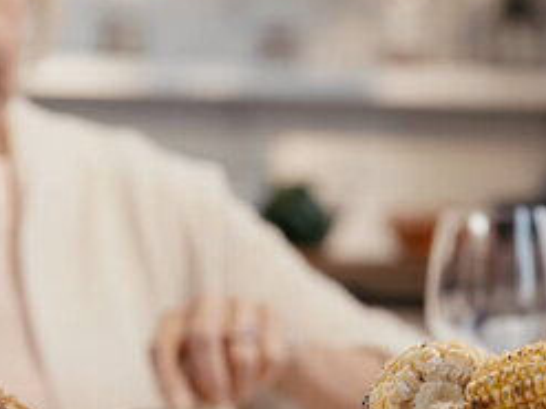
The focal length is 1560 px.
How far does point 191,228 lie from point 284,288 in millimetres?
160

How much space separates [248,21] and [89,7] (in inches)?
16.5

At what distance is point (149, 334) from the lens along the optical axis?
2.13 m

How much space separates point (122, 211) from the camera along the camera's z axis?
7.10 feet

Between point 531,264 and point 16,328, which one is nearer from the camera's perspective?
point 531,264

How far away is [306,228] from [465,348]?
2.88 meters

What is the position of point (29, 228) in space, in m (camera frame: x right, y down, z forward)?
(-0.31, 0.03, 1.98)

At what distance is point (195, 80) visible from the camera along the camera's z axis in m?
3.81

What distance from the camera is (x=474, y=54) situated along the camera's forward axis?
164 inches

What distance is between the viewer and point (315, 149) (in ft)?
13.5

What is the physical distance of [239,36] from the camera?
13.3 ft

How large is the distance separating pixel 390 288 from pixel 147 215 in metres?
1.40

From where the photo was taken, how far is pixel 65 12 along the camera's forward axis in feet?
6.77

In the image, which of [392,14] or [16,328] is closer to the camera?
[16,328]

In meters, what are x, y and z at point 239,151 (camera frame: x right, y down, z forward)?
(-0.09, -0.14, 4.07)

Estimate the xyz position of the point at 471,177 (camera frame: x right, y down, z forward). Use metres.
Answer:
(0.54, -0.07, 4.26)

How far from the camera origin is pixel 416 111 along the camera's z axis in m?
4.22

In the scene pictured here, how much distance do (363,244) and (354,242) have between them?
0.08 ft

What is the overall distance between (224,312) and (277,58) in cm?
256

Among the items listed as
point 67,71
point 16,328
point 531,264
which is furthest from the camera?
point 67,71

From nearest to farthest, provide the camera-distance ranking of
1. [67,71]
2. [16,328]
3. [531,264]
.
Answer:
[531,264] < [16,328] < [67,71]

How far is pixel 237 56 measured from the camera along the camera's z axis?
406cm
